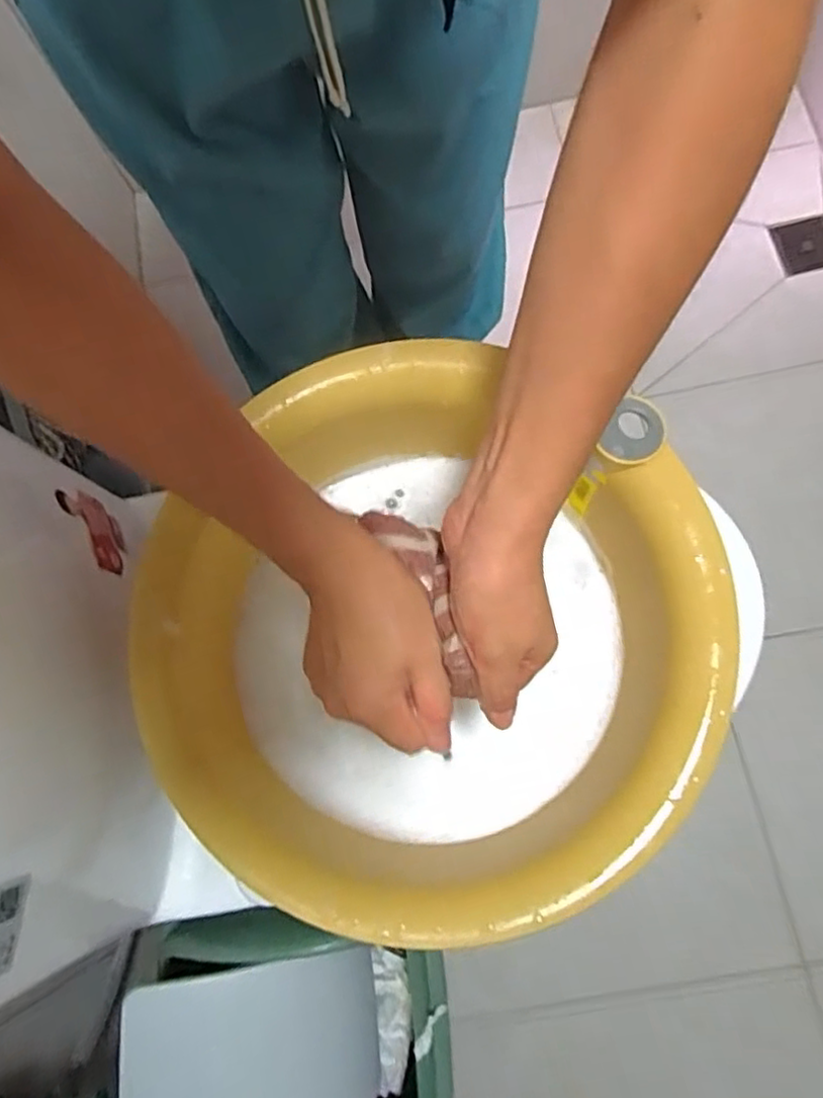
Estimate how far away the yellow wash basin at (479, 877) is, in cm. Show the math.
Edges: (128, 646), (740, 646)
Actual span ~ 41.3 cm
Span in the image = 740 - 128 = 612 px
Focal length ~ 650 px
Depth = focal length * actual span / span in the image = 650 * 41.3 / 612 = 43.9 cm
